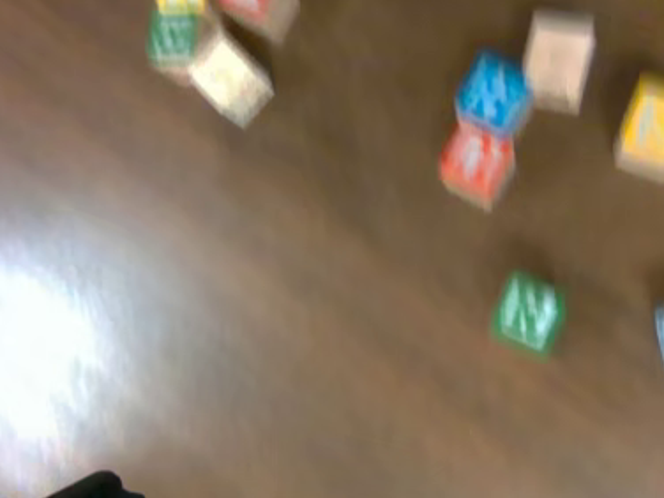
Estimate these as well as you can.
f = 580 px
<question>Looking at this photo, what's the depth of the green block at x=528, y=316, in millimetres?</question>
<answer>The camera is 290mm from the green block at x=528, y=316.</answer>
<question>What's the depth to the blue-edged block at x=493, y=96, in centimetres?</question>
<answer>Estimated at 29.6cm.</answer>
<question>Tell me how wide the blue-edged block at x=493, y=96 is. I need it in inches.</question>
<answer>About 1.5in across.</answer>
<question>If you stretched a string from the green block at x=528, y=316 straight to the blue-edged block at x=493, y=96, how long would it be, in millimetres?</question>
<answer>I'd say 115mm.</answer>
